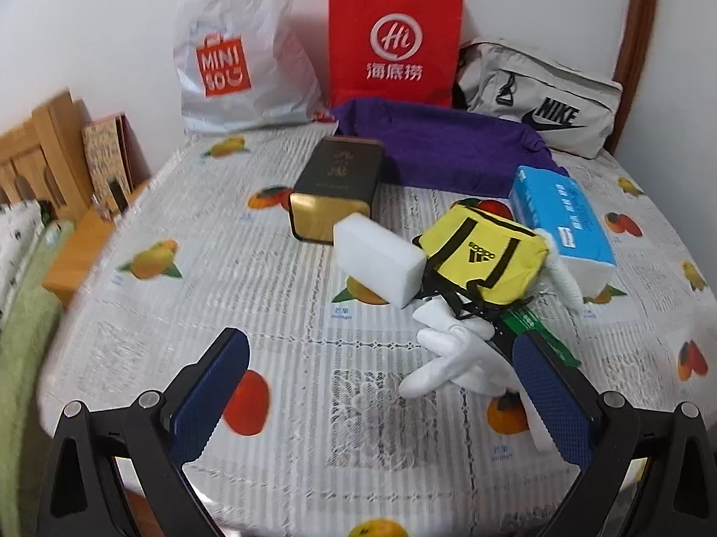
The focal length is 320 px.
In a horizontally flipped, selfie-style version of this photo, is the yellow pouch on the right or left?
left
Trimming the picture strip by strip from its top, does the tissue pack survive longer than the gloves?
no
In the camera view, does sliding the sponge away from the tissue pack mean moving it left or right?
left
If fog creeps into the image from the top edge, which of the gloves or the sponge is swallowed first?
the sponge
